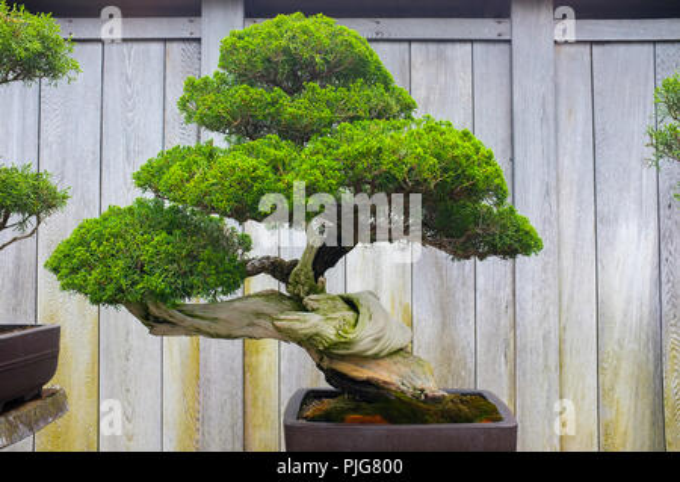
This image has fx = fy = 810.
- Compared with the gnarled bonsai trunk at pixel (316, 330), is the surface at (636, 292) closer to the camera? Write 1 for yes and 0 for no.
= 0
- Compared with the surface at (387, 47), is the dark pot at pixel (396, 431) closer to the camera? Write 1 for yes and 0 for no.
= 1
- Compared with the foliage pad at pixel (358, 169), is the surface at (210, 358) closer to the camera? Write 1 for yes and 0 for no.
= 0
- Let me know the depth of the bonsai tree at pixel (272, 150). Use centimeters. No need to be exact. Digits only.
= 151
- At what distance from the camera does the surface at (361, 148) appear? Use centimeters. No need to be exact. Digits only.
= 146
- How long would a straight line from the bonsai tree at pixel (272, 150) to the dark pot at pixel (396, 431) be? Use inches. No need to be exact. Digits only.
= 23
